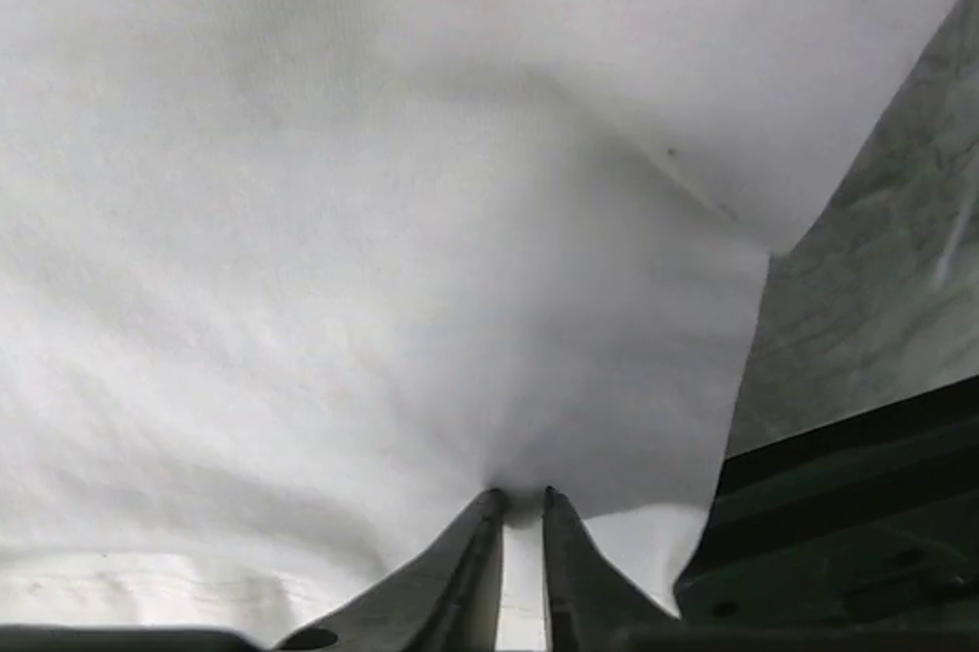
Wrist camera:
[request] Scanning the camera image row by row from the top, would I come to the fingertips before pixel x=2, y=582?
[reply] yes
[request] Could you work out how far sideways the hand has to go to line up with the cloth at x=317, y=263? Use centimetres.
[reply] left by 3.1 centimetres
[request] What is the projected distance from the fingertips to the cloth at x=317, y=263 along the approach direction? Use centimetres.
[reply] 1.0 centimetres
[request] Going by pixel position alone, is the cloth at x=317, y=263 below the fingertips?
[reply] no
